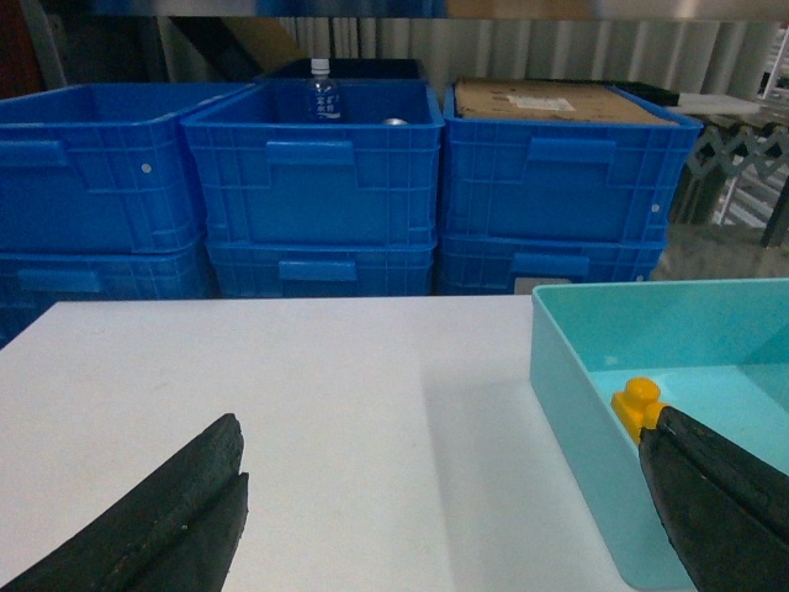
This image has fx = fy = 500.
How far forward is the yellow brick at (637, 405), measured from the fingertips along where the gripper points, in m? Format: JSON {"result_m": 0.230}
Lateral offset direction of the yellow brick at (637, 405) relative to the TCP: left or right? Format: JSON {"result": "right"}
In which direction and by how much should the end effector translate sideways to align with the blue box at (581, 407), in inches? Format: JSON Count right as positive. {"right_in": 4.6}
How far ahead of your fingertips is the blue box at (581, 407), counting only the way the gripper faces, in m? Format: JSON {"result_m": 0.203}
